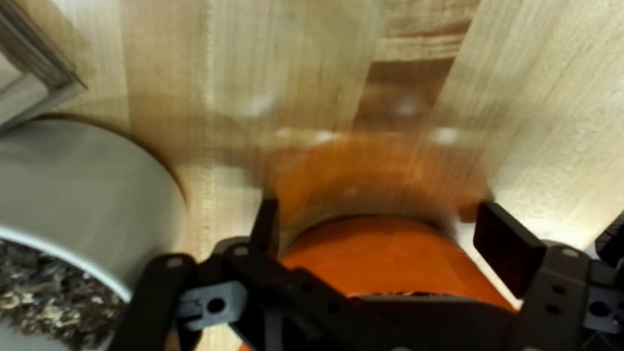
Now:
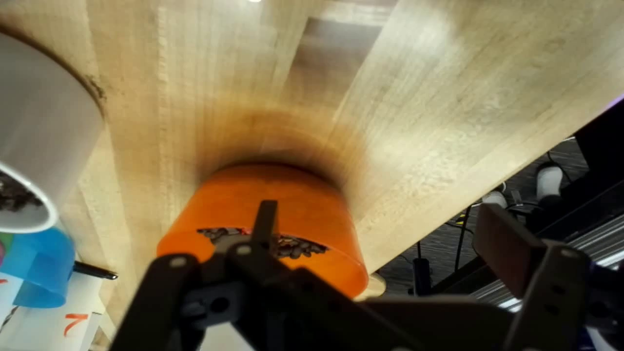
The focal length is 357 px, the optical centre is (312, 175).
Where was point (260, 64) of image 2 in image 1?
[317, 125]
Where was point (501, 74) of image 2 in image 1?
[594, 89]
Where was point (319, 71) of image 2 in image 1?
[385, 122]
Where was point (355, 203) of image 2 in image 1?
hidden
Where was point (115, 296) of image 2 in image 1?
out of view
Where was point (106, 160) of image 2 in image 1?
hidden
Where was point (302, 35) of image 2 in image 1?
[366, 83]
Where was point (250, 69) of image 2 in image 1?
[307, 134]
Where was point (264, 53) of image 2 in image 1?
[323, 112]
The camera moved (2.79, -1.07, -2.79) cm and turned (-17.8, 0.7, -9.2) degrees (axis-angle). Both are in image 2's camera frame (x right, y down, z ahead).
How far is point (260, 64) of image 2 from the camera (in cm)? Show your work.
In image 1: (317, 125)
Lens distortion: small
With the camera's turn undone = (317, 125) rotated by (17.8, -0.7, 9.2) degrees = (331, 4)
Parallax in x = 331 − 260 = 71 px
Pixels from centre = 331 − 312 = 19 px
Depth = (focal length × move right − pixels from centre × move ahead) ÷ parallax = (357 × 2.79 − 19 × (-2.79)) ÷ 71 = (996.03 − (-53.01)) ÷ 71 = 1049.04 ÷ 71 = 14.8 cm
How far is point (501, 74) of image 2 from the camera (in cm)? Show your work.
In image 1: (594, 89)
Lens distortion: small
With the camera's turn undone = (594, 89) rotated by (17.8, -0.7, 9.2) degrees = (639, 14)
Parallax in x = 639 − 501 = 138 px
Pixels from centre = 639 − 312 = 327 px
Depth = (focal length × move right − pixels from centre × move ahead) ÷ parallax = (357 × 2.79 − 327 × (-2.79)) ÷ 138 = (996.03 − (-912.33)) ÷ 138 = 1908.36 ÷ 138 = 13.8 cm
